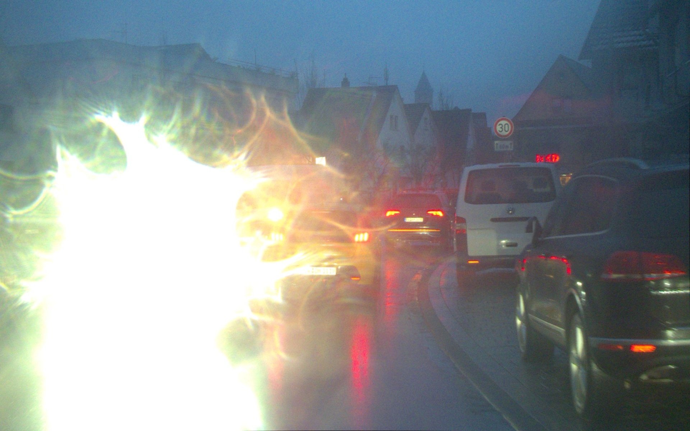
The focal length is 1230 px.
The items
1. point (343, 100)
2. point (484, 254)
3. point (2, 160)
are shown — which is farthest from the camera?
point (2, 160)

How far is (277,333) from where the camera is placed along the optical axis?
1745cm

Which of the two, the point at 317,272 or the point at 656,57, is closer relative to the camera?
the point at 317,272

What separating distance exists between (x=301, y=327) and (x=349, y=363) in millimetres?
854

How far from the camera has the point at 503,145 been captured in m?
35.5

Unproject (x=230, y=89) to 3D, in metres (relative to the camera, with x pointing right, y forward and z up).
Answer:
(-7.23, 79.55, 7.80)

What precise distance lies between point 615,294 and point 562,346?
10.8 ft

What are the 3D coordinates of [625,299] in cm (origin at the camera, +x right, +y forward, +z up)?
(170, 741, -53)

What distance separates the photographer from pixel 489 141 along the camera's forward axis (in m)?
35.5

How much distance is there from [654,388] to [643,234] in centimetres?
92

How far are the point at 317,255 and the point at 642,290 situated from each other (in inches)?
415

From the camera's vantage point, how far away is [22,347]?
503 inches

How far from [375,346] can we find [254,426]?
30.5 ft

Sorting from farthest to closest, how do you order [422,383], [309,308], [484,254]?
1. [484,254]
2. [309,308]
3. [422,383]

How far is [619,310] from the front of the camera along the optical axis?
7.31 metres

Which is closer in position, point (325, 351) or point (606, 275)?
point (606, 275)

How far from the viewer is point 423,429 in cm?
823

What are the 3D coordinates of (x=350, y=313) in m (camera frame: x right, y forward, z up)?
(0.12, 17.48, -1.44)

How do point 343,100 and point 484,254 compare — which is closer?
point 484,254

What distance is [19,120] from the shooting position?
59.9 meters

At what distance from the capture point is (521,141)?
35339 mm

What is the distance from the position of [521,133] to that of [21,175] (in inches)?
1245

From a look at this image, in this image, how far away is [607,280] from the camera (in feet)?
24.7
